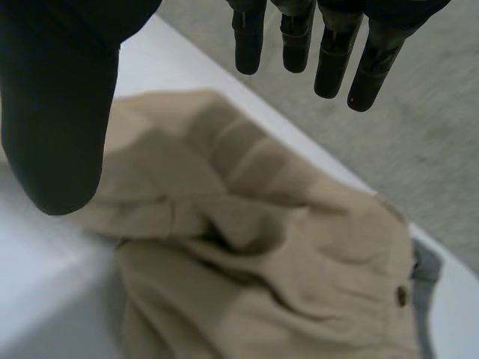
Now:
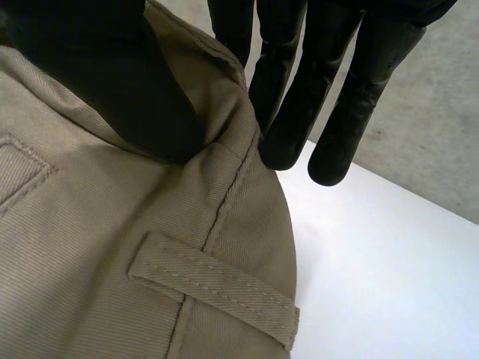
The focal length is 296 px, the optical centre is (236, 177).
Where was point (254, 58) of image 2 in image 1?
[227, 6]
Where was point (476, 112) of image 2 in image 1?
[416, 104]
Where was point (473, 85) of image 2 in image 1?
[419, 78]
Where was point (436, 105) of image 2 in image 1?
[385, 91]
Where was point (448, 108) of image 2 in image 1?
[394, 96]
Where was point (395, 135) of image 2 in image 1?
[343, 113]
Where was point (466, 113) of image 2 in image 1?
[408, 103]
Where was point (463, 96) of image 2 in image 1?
[409, 87]
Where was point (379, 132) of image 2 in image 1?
[330, 107]
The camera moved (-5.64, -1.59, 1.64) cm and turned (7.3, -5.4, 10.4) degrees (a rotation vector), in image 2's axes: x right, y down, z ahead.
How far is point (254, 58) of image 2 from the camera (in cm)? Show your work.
Match in image 1: (227, 6)
Lens distortion: small
Without the rotation = (227, 6) rotated by (-7.3, 5.4, -10.4) degrees = (229, 55)
Disparity in x = 229 - 254 = -25 px
Pixels from centre = 229 - 236 = -7 px
Depth = (focal length × move right - pixels from centre × move ahead) / disparity = (296 × (-5.64) - (-7) × 1.64) / (-25) = (-1669.44 - (-11.48)) / (-25) = -1657.96 / (-25) = 66.3 cm
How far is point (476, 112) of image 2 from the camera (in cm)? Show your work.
Match in image 1: (416, 104)
Lens distortion: small
Without the rotation = (416, 104) rotated by (-7.3, 5.4, -10.4) degrees = (436, 105)
Disparity in x = 436 - 476 = -40 px
Pixels from centre = 436 - 236 = 200 px
Depth = (focal length × move right - pixels from centre × move ahead) / disparity = (296 × (-5.64) - 200 × 1.64) / (-40) = (-1669.44 - 328) / (-40) = -1997.44 / (-40) = 49.9 cm
